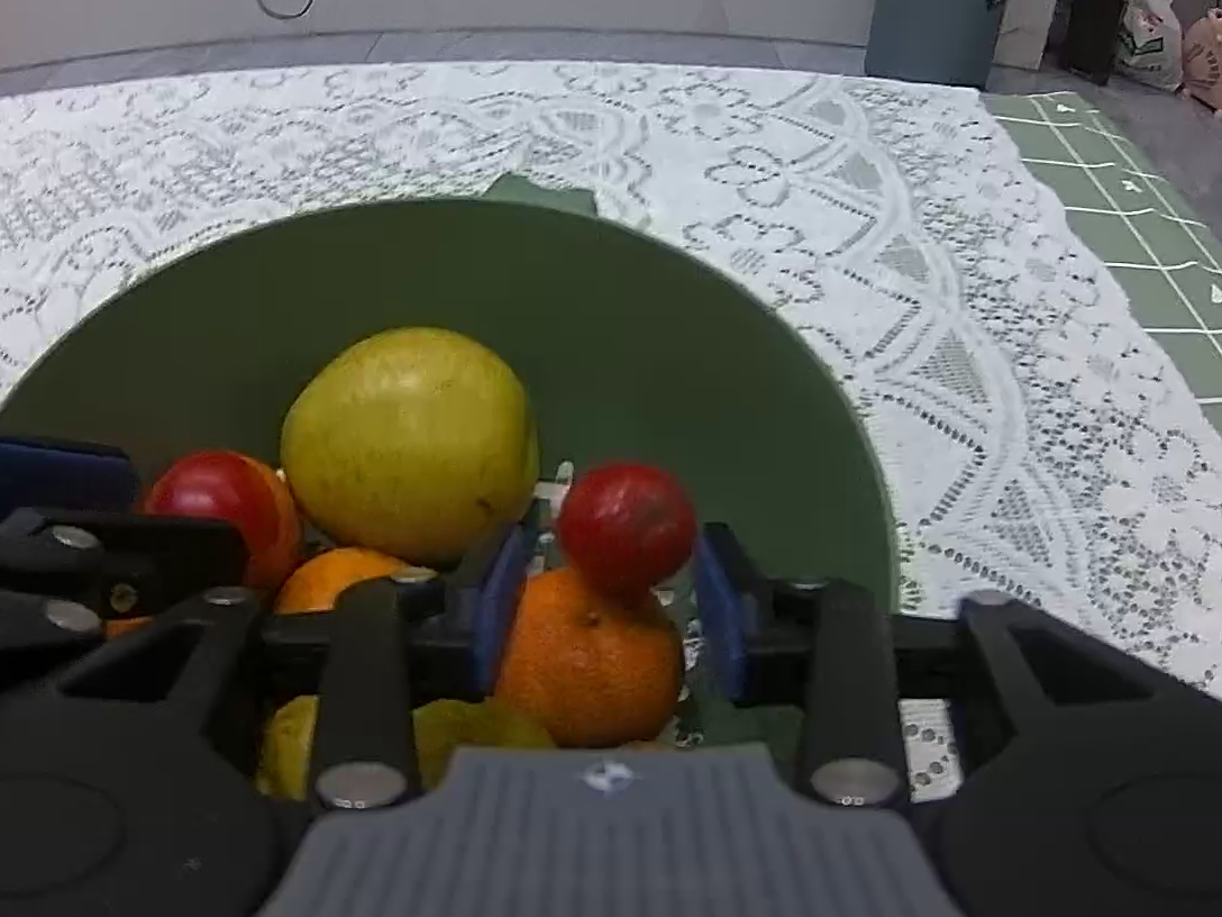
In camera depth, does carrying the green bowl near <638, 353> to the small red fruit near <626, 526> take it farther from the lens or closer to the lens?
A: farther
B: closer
B

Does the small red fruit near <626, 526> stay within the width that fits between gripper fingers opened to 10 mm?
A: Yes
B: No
B

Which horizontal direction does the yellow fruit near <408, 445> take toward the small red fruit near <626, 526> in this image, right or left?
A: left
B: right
B

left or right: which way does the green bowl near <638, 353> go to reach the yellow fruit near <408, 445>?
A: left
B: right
A

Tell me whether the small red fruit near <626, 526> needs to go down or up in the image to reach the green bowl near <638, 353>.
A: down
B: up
B

